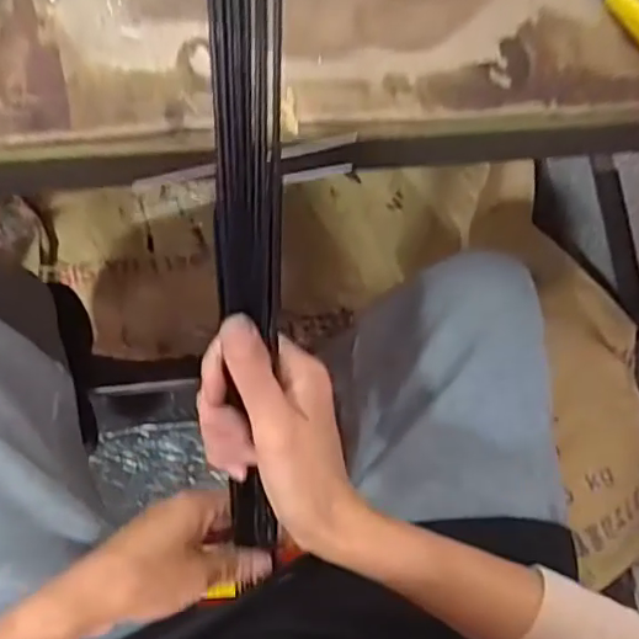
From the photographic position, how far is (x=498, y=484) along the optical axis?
50.2 cm

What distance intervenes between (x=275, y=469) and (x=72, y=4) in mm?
271

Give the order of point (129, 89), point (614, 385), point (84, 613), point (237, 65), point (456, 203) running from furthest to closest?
1. point (614, 385)
2. point (456, 203)
3. point (129, 89)
4. point (84, 613)
5. point (237, 65)

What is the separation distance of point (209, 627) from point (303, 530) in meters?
0.12

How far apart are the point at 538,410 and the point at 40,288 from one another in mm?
530

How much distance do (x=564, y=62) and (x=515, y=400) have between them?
9.06 inches

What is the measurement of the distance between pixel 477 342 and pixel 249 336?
0.25 meters

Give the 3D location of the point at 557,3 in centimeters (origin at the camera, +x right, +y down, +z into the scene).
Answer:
(13.5, -17.8, 43.1)

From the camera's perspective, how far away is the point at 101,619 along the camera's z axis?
0.34 meters

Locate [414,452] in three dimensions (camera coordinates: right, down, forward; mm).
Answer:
(69, 99, 501)

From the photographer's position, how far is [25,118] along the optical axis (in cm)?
36.9

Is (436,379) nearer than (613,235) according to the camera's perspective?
Yes

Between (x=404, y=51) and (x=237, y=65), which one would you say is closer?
(x=237, y=65)

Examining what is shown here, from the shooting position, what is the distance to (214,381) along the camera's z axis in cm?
34.7

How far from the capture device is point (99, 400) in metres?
1.03

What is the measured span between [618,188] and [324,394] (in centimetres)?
82.9

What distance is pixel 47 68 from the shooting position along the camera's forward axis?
37.9 cm

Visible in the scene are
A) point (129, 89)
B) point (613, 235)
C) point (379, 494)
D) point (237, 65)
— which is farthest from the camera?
point (613, 235)

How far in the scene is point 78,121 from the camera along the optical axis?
0.37m

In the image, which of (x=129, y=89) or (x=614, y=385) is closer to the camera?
(x=129, y=89)

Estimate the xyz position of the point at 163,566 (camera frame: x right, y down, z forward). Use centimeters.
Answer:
(-8.5, 13.5, 36.0)

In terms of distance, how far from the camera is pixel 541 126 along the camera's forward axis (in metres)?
0.41

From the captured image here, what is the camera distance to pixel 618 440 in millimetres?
922
